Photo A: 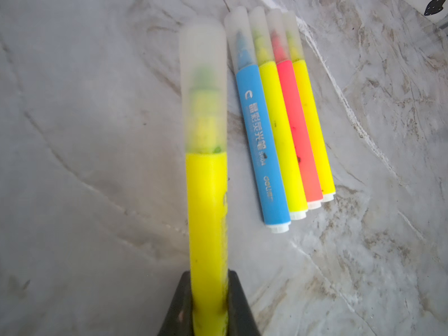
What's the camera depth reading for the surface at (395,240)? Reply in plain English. It's 8 in away.
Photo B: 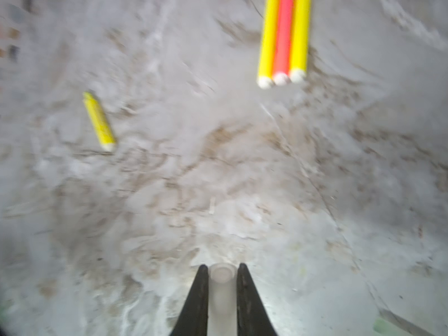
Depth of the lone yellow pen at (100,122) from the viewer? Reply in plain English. 11 in.
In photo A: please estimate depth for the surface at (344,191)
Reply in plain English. Roughly 7 in.
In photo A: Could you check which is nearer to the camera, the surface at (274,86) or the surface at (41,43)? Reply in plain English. The surface at (41,43), by the look of it.
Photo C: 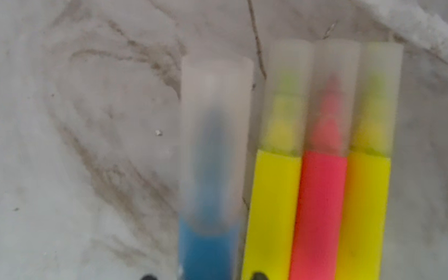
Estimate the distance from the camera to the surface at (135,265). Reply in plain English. 5 in.
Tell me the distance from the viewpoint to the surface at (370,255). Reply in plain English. Close to 5 in.
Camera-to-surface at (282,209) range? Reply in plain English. Depth: 5 in.
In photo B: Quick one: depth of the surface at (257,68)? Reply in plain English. Looks like 8 in.
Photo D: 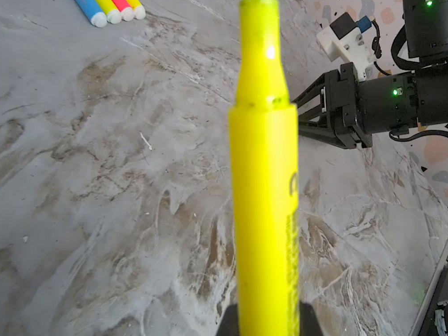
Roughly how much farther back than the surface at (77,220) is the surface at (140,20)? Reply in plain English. It's 5 in deeper.
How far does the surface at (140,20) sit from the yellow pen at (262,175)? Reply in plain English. About 14 in, straight-line.
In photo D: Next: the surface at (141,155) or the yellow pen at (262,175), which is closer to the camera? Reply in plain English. The yellow pen at (262,175), I think.
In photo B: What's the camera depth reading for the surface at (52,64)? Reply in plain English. Maybe 15 in.
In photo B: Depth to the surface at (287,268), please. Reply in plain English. I'd say 7 in.
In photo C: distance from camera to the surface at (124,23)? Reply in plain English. It's about 5 in away.
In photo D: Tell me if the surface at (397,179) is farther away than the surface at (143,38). Yep.
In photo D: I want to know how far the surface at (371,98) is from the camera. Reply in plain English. 11 in from the camera.
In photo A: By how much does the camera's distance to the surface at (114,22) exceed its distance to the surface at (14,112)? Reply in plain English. 1 in behind.
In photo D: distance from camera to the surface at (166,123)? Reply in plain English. Somewhere near 12 in.
